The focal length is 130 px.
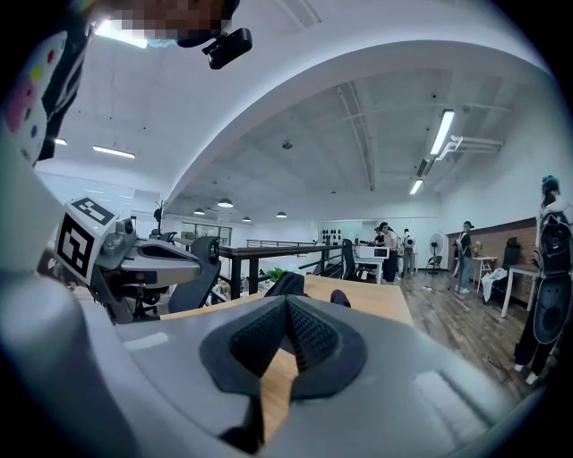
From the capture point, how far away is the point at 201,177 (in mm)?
4823

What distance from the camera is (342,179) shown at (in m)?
4.97

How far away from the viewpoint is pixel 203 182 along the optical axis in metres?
5.19

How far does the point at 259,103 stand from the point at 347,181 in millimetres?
5079

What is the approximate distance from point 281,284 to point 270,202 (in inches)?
247.52

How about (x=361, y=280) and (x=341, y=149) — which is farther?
(x=341, y=149)

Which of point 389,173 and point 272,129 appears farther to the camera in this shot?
point 389,173

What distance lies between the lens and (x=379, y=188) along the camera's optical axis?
501.6cm

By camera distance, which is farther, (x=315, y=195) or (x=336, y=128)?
(x=315, y=195)

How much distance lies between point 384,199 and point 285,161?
4297 mm

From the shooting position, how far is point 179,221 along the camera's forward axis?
5558mm

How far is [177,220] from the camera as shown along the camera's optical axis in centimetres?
550.4

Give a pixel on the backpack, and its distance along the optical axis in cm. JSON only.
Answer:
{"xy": [288, 284], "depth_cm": 43.9}

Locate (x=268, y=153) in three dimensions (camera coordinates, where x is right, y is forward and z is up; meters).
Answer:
(-0.554, 3.641, 2.171)

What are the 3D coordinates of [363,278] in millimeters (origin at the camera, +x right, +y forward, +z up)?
(1291, 2040, -873)

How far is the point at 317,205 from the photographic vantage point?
6084mm

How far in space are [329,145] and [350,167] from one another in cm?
140.0

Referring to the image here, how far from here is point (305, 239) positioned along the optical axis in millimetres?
5725
